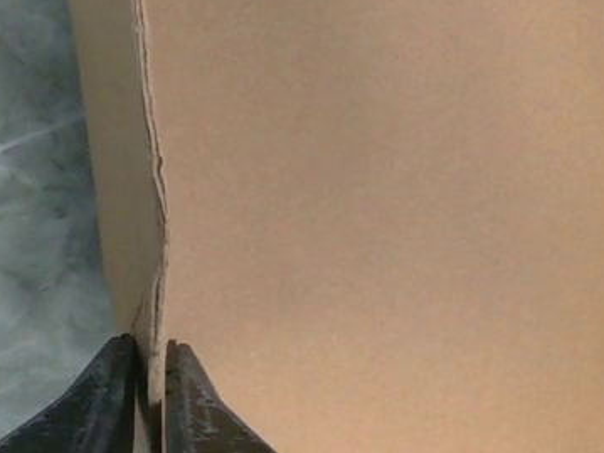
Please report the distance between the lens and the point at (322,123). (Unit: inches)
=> 7.0 inches.
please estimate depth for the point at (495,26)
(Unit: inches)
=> 7.8 inches.
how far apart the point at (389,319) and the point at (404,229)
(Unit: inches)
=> 1.0 inches.
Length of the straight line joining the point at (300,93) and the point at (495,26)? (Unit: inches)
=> 2.3 inches.
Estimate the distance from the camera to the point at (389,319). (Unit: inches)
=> 8.0 inches.
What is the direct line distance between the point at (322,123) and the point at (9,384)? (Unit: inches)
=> 4.3 inches.
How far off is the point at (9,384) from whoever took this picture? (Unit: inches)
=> 7.4 inches.
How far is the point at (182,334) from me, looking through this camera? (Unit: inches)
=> 6.8 inches.
